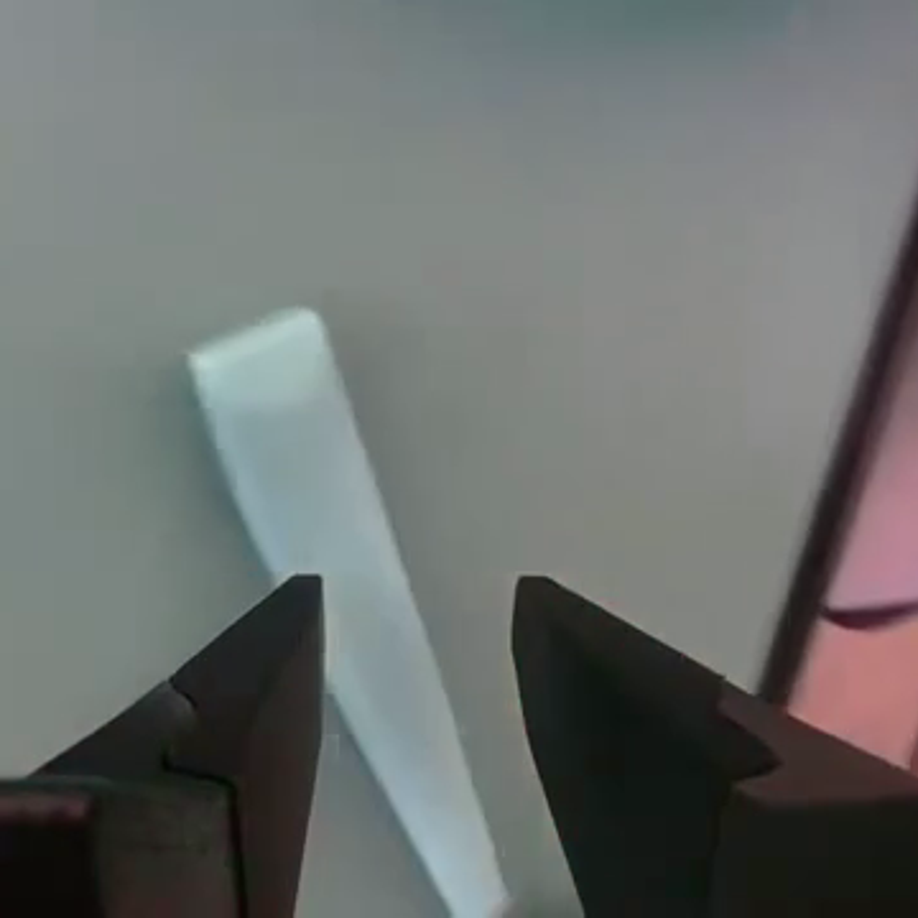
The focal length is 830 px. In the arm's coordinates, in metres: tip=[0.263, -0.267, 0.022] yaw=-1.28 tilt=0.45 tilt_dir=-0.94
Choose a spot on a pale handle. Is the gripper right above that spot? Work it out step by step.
Pale handle: at (325, 549)
Spot straight below the gripper: (348, 559)
Error right in the picture: about -0.004 m
Error up in the picture: about 0.002 m
Picture right, in the arm's axes = (cos(yaw), sin(yaw)) = (cos(-1.28), sin(-1.28)) = (0.287, -0.958)
Picture up, in the arm's axes = (-sin(yaw), cos(yaw)) = (0.958, 0.287)
Move = error right * picture right + error up * picture up = -0.004 * (0.287, -0.958) + 0.002 * (0.958, 0.287) = (0.001, 0.004) m
New position = tip + move = (0.263, -0.267) + (0.001, 0.004) = (0.264, -0.263) m
Length of the move = sqrt(0.001^2 + 0.004^2) = 0.004 m
Lined up (within 0.02 m)? 0.004 < 0.02, so yes
